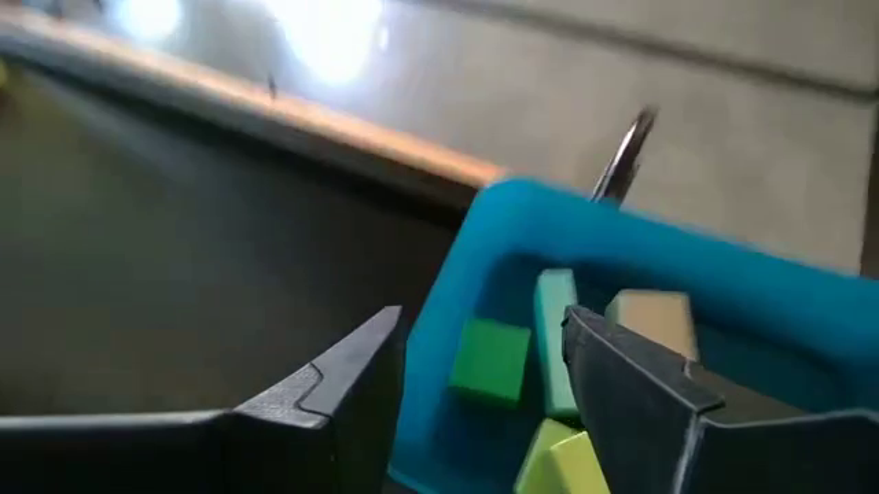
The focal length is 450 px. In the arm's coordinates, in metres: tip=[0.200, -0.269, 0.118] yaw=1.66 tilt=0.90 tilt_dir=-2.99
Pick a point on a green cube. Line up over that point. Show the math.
Green cube: pixel (491, 361)
Spot straight below the gripper: (490, 403)
Error right in the picture ≈ 0.001 m
Error up in the picture ≈ 0.016 m
Picture right, in the arm's axes = (cos(yaw), sin(yaw)) = (cos(1.66), sin(1.66)) = (-0.089, 0.996)
Picture up, in the arm's axes = (-sin(yaw), cos(yaw)) = (-0.996, -0.089)
Move = error right · picture right + error up · picture up = 0.001 · (-0.089, 0.996) + 0.016 · (-0.996, -0.089) = (-0.016, 0.000) m
Goal = tip + move = (0.200, -0.269) + (-0.016, 0.000) = (0.184, -0.269) m
Distance to move = √((-0.016)² + 0.000²) = 0.016 m
Lined up already (within 0.02 m)? 0.016 < 0.02, so yes
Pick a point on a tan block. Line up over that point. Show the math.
Tan block: pixel (650, 320)
Spot straight below the gripper: (490, 403)
Error right in the picture ≈ 0.070 m
Error up in the picture ≈ 0.031 m
Picture right, in the arm's axes = (cos(yaw), sin(yaw)) = (cos(1.66), sin(1.66)) = (-0.089, 0.996)
Picture up, in the arm's axes = (-sin(yaw), cos(yaw)) = (-0.996, -0.089)
Move = error right · picture right + error up · picture up = 0.070 · (-0.089, 0.996) + 0.031 · (-0.996, -0.089) = (-0.037, 0.067) m
Goal = tip + move = (0.200, -0.269) + (-0.037, 0.067) = (0.163, -0.202) m
Distance to move = √((-0.037)² + 0.067²) = 0.077 m
Lined up already (within 0.02 m)? 0.077 ≥ 0.02, so no
